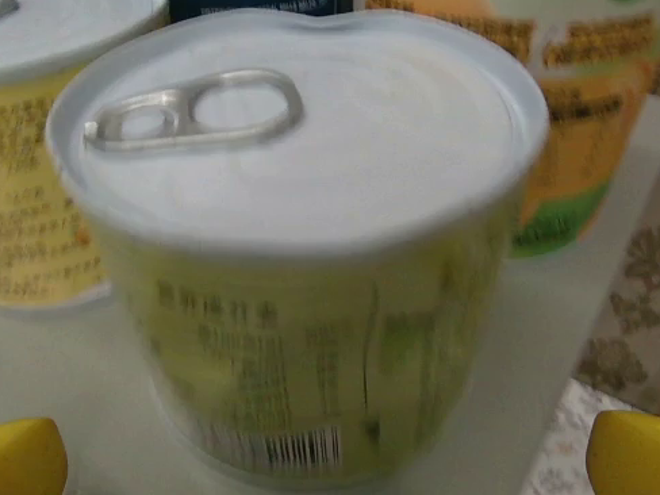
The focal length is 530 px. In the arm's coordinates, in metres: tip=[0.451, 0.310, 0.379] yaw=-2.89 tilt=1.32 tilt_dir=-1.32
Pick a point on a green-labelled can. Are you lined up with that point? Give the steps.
Green-labelled can: at (311, 254)
Going straight down, the gripper lands at: (327, 441)
Offset right in the image: about -0.001 m
Offset up in the image: about -0.006 m (measured parallel to the ground, though from here the point appears above the landing spot)
Image right, in the arm's axes = (cos(yaw), sin(yaw)) = (cos(-2.89), sin(-2.89)) = (-0.969, -0.249)
Image up, in the arm's axes = (-sin(yaw), cos(yaw)) = (0.249, -0.969)
Move = offset right * image right + offset up * image up = -0.001 * (-0.969, -0.249) + (-0.006) * (0.249, -0.969) = (-0.001, 0.006) m
Goal = tip + move = (0.451, 0.310) + (-0.001, 0.006) = (0.450, 0.316) m
Length of the move = sqrt((-0.001)^2 + 0.006^2) = 0.006 m
Lined up (within 0.02 m)? 0.006 < 0.02, so yes
